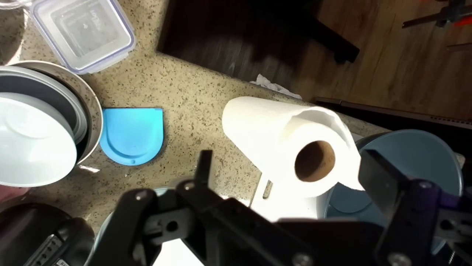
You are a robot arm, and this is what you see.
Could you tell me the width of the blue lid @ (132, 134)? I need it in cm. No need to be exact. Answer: around 10 cm
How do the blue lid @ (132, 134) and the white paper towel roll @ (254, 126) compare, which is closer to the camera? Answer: the white paper towel roll
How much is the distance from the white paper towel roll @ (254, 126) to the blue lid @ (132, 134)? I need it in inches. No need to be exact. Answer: around 10 in
